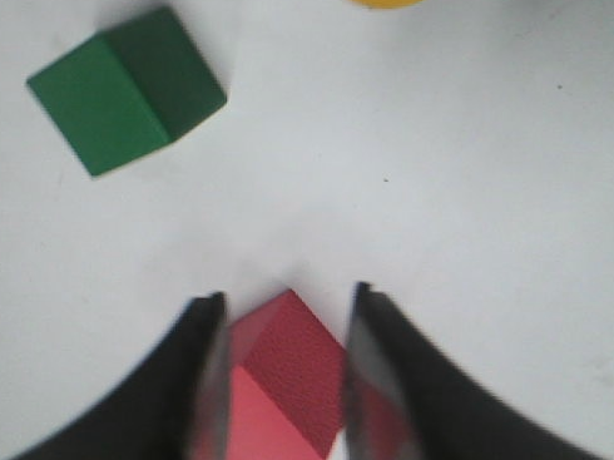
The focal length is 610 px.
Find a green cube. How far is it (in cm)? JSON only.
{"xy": [133, 89], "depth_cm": 22.0}
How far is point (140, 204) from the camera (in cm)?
32.0
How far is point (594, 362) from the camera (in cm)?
25.2
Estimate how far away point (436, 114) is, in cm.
23.2
